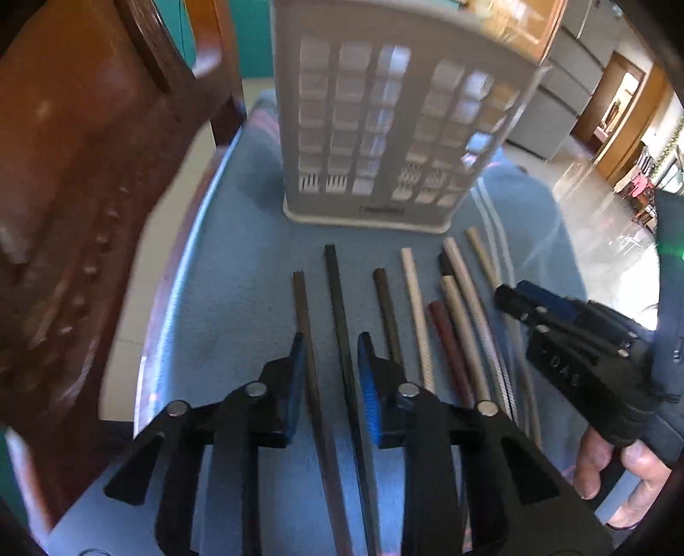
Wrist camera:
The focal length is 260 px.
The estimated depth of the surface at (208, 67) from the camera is 139 millimetres.
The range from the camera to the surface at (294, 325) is 153 millimetres.
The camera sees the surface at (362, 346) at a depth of 113 millimetres.
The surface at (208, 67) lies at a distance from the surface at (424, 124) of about 167 millimetres.
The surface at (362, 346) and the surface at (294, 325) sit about 53 millimetres from each other.
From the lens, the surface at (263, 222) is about 186 millimetres away.
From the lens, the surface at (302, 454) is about 116 millimetres away.
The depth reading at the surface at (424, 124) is 132 millimetres.
